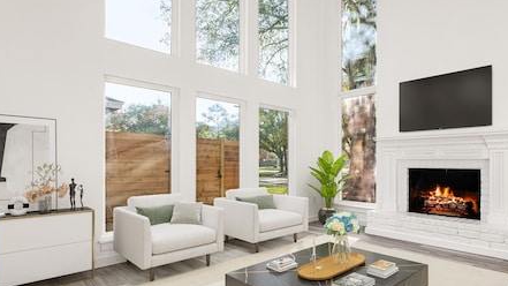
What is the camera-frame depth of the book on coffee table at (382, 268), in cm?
238.7
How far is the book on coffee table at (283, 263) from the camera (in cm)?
249.1
